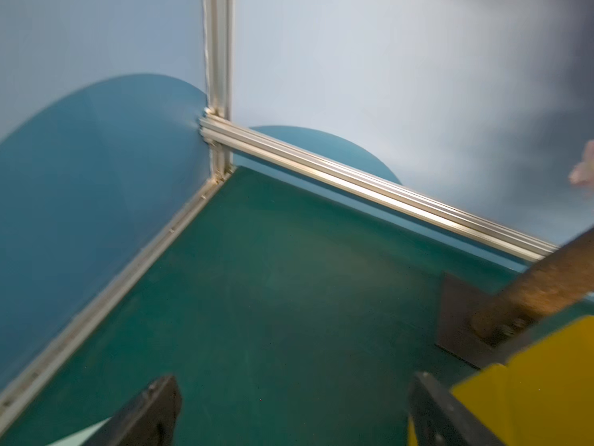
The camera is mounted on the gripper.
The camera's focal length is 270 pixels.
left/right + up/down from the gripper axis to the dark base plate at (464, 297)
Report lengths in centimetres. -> 26 cm to the right, 21 cm down
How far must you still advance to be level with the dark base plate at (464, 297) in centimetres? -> 25 cm
